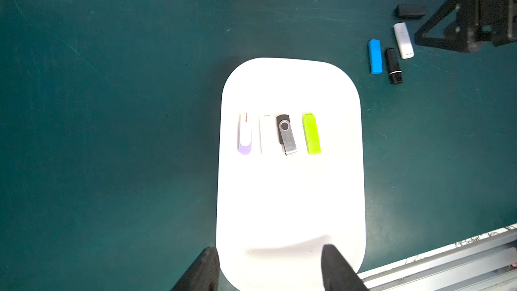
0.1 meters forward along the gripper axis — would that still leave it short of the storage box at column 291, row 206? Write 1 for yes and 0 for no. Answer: 1
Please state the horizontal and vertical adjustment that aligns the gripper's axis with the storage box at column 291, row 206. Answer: The gripper should go 0.028 meters right and 0.120 meters down.
